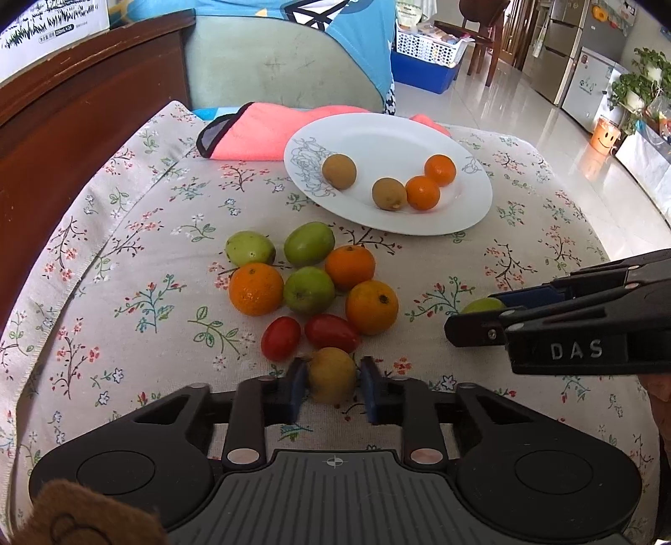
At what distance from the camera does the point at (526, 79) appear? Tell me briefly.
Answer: I'd say 2.520 meters.
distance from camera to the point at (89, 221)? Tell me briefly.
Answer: Estimated at 0.211 meters.
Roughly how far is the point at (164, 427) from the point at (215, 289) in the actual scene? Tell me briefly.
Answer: 0.143 meters
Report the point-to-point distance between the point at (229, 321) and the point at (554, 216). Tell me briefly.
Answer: Close to 0.353 meters.
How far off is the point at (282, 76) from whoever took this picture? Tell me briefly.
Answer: About 0.386 meters.
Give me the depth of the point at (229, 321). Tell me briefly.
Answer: Roughly 0.187 meters from the viewpoint.
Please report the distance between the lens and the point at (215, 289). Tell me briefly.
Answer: That's 0.199 meters.
